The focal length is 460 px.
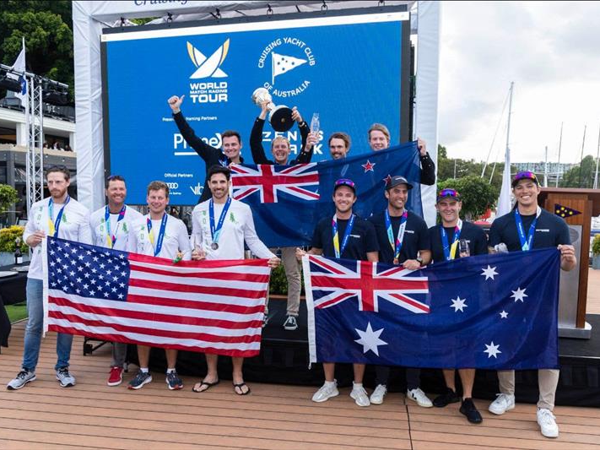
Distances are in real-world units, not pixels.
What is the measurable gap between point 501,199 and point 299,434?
5.72m

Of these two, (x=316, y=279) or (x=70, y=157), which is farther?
(x=70, y=157)

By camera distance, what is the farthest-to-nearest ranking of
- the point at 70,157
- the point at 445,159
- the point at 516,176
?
the point at 445,159, the point at 70,157, the point at 516,176

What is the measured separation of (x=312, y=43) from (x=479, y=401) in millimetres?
4543

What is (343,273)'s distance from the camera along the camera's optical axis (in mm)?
3854

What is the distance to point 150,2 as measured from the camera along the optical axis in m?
6.21

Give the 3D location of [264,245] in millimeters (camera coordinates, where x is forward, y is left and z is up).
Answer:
(4472, 344, -196)

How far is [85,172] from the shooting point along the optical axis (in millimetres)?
6723

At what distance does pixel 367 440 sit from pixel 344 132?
12.7 feet

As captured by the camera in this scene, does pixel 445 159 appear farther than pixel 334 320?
Yes

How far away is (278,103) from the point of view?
20.1 ft

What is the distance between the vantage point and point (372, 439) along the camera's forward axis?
3.36 metres

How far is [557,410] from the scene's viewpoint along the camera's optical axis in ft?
12.8

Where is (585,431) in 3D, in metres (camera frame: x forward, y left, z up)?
(3.52, -2.17, -1.57)

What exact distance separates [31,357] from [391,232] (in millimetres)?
3539

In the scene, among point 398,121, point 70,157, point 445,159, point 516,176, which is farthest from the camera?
point 445,159

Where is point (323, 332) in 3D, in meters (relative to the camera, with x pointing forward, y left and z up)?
(3.95, -0.20, -0.92)

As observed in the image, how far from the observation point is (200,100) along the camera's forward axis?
20.9 feet

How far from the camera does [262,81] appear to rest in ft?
20.2

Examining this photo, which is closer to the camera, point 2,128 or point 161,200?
point 161,200

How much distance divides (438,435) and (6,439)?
317 cm

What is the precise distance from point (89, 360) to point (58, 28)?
109 feet

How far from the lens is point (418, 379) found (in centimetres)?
404
